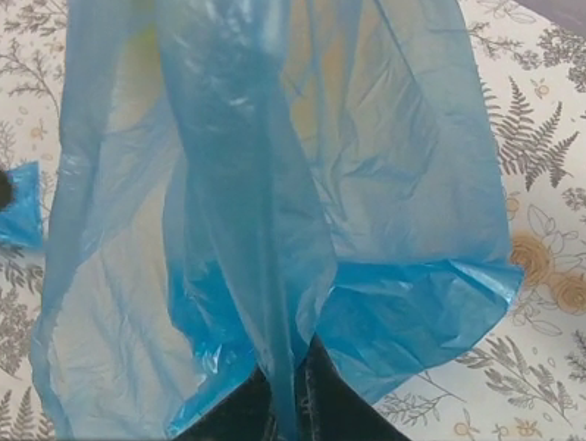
Given pixel x=3, y=319 and pixel x=519, y=393, return the one closer to the camera. Answer in a sentence.
Answer: Between pixel x=3, y=319 and pixel x=519, y=393, the one more in the foreground is pixel x=519, y=393.
Kindly provide the distance between pixel x=519, y=393 and pixel x=583, y=19. Answer in a sentence.
Answer: The vector from pixel x=519, y=393 to pixel x=583, y=19 has a length of 11.8 inches.
Could you work out the distance between pixel x=548, y=25 and pixel x=3, y=319? Answer in a sentence.
Answer: As the crow flies, pixel x=548, y=25 to pixel x=3, y=319 is 19.8 inches.
